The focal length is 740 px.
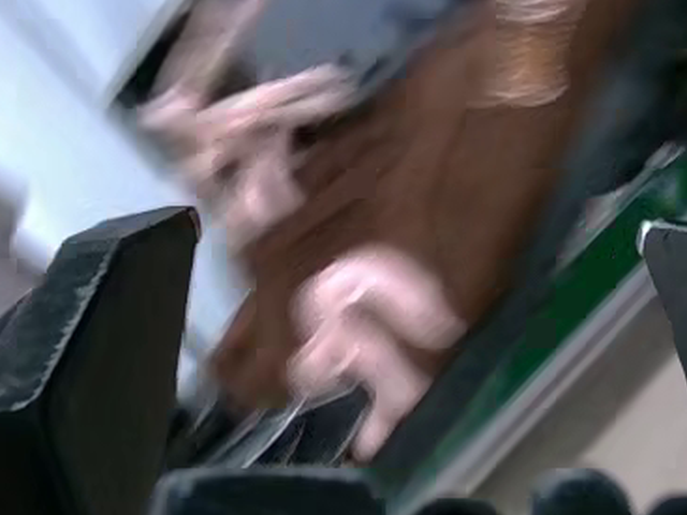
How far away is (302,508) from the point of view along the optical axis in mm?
49

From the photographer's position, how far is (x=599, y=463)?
0.451 meters

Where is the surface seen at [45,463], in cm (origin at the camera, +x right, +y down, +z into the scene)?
(-2.5, 1.7, 6.4)

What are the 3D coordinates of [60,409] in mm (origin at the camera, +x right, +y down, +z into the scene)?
(-23, 13, 63)

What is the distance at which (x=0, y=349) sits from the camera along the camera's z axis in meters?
0.066

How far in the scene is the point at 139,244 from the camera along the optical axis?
8.1cm

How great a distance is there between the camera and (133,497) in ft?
0.249

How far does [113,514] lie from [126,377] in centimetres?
1.3

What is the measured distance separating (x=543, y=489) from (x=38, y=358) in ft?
0.139

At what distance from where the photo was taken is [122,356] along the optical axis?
7.5 centimetres

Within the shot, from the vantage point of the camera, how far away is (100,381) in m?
0.070

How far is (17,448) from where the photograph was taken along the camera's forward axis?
6.2cm

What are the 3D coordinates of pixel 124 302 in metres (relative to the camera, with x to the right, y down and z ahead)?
(-0.022, 0.004, 0.075)

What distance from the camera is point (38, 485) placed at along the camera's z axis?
0.065 meters
